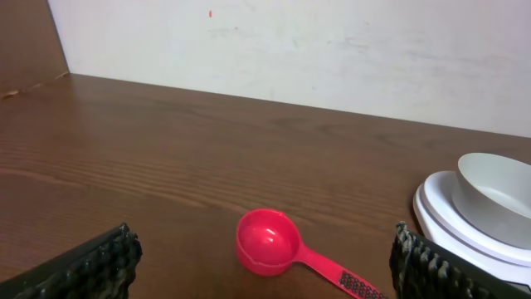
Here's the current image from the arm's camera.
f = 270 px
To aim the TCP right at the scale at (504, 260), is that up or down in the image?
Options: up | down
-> down
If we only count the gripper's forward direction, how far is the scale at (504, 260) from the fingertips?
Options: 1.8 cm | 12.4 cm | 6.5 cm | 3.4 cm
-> 12.4 cm
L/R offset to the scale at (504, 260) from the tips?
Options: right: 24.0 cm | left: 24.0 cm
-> right: 24.0 cm
